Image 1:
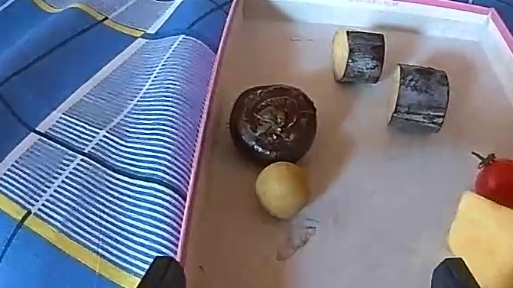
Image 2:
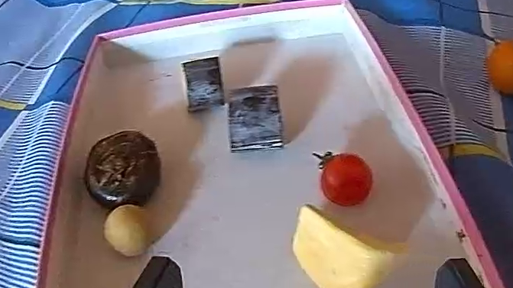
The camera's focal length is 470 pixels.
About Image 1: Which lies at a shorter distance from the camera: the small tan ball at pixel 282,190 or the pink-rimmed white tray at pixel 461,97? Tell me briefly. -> The small tan ball is nearer the lens.
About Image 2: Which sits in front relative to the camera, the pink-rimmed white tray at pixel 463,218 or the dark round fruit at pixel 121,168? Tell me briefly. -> the pink-rimmed white tray
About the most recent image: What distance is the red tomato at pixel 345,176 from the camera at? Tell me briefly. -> Depth: 22.2cm.
